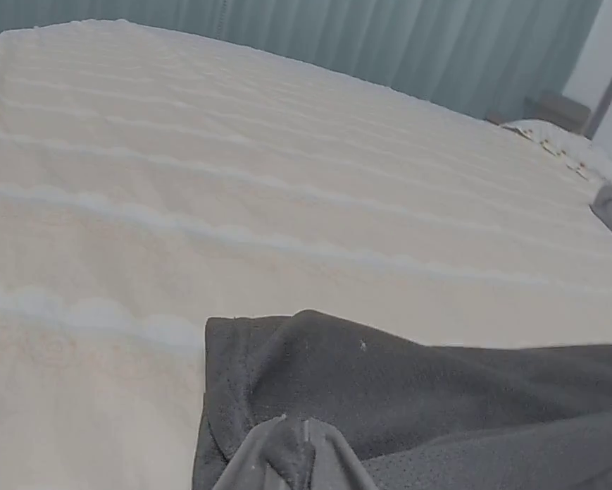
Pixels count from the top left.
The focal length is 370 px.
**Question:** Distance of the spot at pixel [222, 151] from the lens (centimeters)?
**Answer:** about 30.0 cm

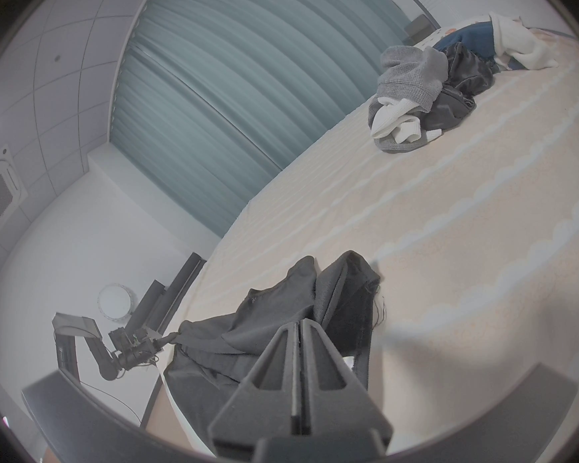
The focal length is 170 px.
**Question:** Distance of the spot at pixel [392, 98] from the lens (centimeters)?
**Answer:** about 19.6 cm

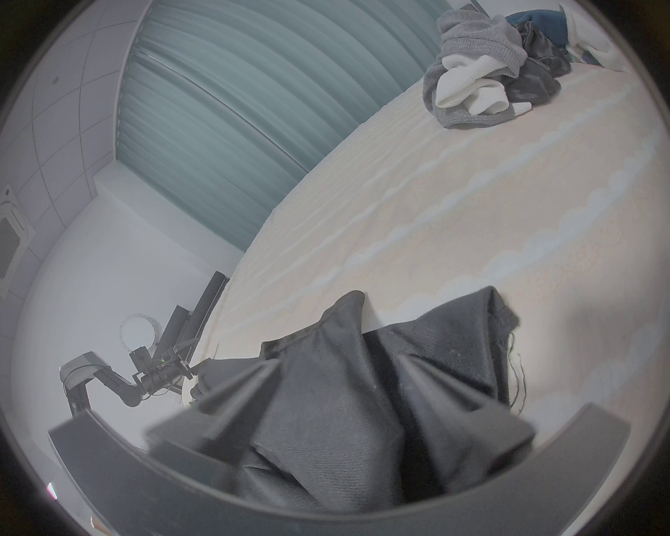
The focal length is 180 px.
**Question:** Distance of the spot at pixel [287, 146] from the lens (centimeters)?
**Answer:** about 131.0 cm

